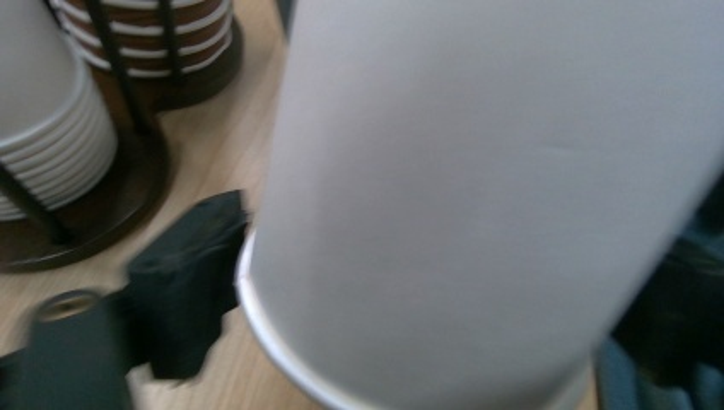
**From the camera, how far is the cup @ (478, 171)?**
5.1 centimetres.

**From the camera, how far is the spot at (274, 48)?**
26.1 centimetres.

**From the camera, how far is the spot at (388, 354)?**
6.5 centimetres.

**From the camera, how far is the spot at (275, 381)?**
16.2 centimetres.

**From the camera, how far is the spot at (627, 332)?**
7.0 centimetres.

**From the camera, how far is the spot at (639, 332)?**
6.8 centimetres.

